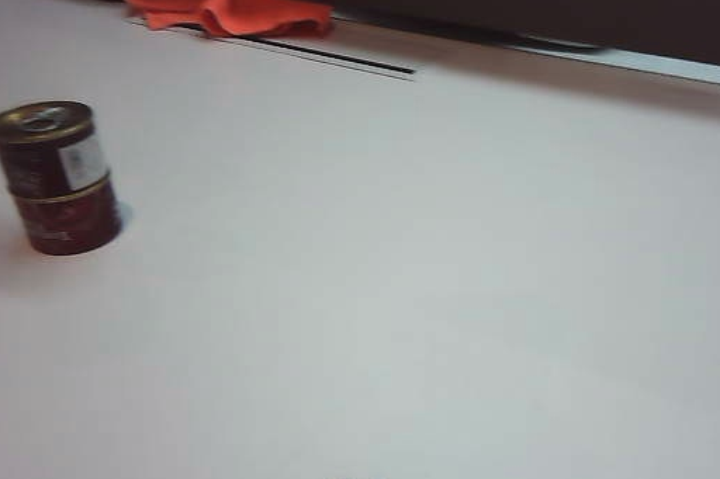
### Roughly how long would you say the stacked cans is in cm?
~8.7 cm.

